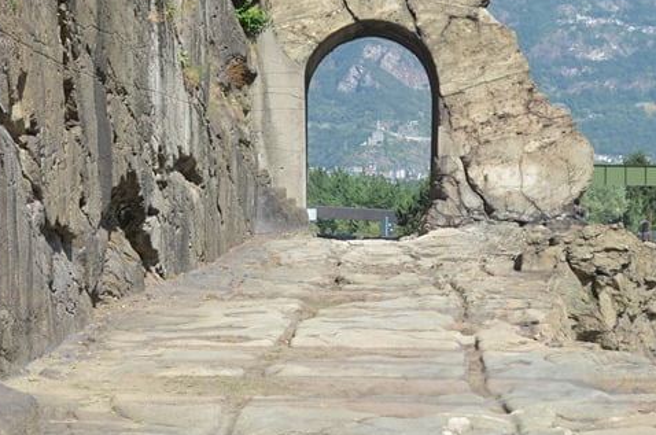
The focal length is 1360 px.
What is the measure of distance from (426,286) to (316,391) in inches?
239

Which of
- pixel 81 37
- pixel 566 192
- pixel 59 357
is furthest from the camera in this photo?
pixel 566 192

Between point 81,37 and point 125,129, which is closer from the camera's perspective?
point 81,37

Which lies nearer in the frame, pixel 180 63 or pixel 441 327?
pixel 441 327

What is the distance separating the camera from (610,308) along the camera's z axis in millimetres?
13693

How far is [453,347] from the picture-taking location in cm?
753

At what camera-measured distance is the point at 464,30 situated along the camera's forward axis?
25.0 m

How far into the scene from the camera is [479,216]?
2447 centimetres

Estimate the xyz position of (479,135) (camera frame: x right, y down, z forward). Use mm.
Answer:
(2704, -1478, 24644)

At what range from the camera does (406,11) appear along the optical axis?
25.0 metres

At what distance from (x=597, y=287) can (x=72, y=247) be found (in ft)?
24.0

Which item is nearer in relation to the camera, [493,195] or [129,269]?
[129,269]

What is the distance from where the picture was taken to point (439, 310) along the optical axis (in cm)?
961

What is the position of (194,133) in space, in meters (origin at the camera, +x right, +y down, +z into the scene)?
(-1.36, -0.85, 13.81)

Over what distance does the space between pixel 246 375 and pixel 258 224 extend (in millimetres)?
14781

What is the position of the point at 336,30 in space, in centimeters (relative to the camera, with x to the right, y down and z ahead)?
(16, -336, 2451)

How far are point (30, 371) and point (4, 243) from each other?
0.68 meters

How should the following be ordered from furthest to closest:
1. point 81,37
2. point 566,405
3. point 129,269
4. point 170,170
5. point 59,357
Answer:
point 170,170
point 129,269
point 81,37
point 59,357
point 566,405

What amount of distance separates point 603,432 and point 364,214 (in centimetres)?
5869

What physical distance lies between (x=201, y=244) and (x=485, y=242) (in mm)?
6968

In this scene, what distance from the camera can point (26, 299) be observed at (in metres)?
6.30

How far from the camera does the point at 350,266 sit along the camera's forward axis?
14.5 metres

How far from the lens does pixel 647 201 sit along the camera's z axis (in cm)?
7949
